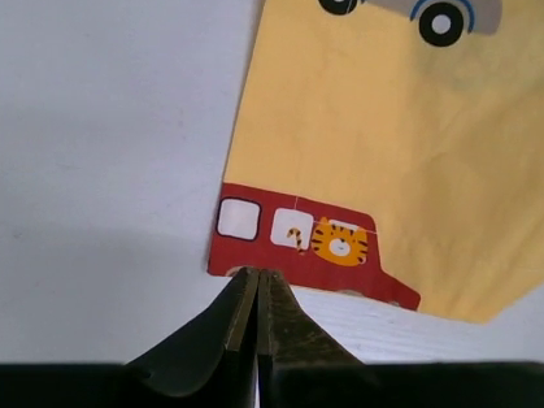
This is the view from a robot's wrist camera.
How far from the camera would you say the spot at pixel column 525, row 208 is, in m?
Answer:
0.229
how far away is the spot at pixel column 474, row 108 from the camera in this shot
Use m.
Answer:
0.217
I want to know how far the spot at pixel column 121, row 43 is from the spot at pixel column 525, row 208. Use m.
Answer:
0.187
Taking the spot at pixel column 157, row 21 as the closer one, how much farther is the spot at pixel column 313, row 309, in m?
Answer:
0.031
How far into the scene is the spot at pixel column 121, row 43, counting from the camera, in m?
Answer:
0.197
